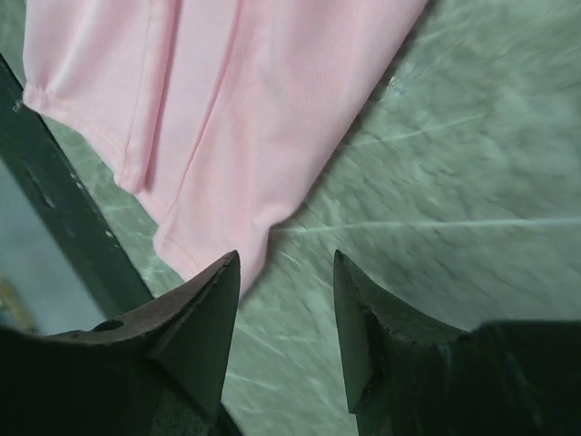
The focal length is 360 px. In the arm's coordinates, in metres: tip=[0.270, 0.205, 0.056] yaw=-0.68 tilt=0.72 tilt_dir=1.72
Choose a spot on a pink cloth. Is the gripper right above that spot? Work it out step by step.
Pink cloth: pixel (216, 104)
Spot straight below the gripper: (335, 222)
Gap right in the image ≈ -0.077 m
Gap up in the image ≈ 0.054 m
Image right, in the arm's axes = (cos(yaw), sin(yaw)) = (cos(-0.68), sin(-0.68)) = (0.778, -0.629)
Image up, in the arm's axes = (-sin(yaw), cos(yaw)) = (0.629, 0.778)
Move = gap right · image right + gap up · image up = -0.077 · (0.778, -0.629) + 0.054 · (0.629, 0.778) = (-0.026, 0.090) m
Target = tip + move = (0.270, 0.205) + (-0.026, 0.090) = (0.244, 0.295) m
Distance to move = √((-0.026)² + 0.090²) = 0.094 m
Lined up (within 0.02 m)? 0.094 ≥ 0.02, so no
